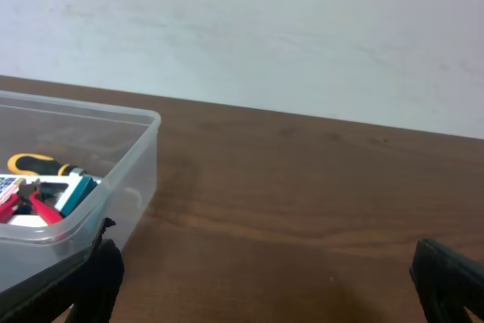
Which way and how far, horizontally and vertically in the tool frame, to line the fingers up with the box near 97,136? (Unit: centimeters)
Left: 19.3 centimetres, down: 5.6 centimetres
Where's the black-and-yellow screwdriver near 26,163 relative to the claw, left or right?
Left
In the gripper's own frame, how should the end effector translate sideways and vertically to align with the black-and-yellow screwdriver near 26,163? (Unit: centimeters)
Left: 27.1 centimetres, down: 8.2 centimetres
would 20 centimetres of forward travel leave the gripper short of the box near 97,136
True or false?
True
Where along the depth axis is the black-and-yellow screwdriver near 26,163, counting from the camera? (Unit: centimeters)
34.1 centimetres
